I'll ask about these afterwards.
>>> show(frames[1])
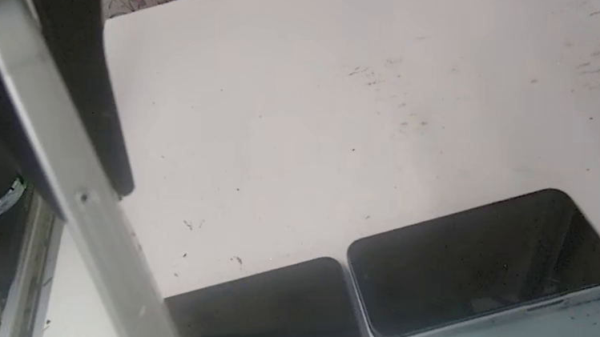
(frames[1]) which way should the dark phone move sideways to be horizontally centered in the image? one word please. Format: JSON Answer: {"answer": "left"}
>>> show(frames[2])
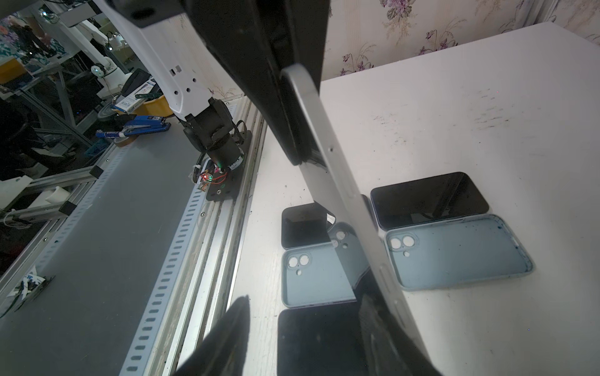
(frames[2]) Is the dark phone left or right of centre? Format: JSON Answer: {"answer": "right"}
